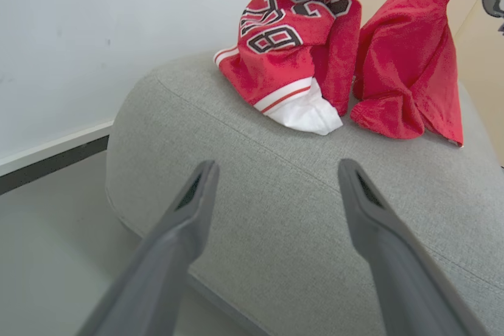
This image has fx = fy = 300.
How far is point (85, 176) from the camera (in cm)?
60.2
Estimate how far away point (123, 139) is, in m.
0.375
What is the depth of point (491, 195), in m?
0.346
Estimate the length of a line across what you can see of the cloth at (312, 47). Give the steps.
Physical size ≈ 14.9 cm
Opposite edges: (247, 5), (353, 73)
Size in the image = √((353 - 247)² + (73 - 5)²) = 126 px
